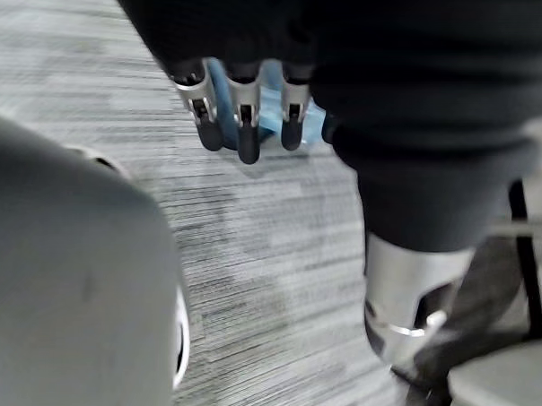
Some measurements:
From the viewpoint of this photo, pixel 110,398 is 5.2 inches away.
Relative to the camera, pixel 217,267 is deeper than pixel 87,341 by 17.1 inches.
distance from pixel 217,267 to pixel 326,185 is roughly 13.0 inches
Out of pixel 84,77 and pixel 326,185, the one further from the camera is pixel 326,185.
In camera coordinates, pixel 300,304 has a depth of 24.5 inches.
The estimated depth of pixel 89,70 from the camera is 20.4 inches.
